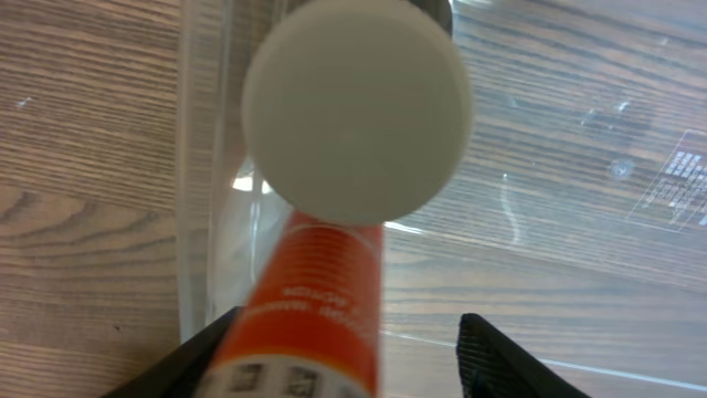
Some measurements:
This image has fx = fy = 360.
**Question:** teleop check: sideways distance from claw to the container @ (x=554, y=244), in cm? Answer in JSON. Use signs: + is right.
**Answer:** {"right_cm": 11}

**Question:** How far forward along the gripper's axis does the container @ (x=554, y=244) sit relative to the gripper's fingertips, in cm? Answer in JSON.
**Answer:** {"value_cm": 9}

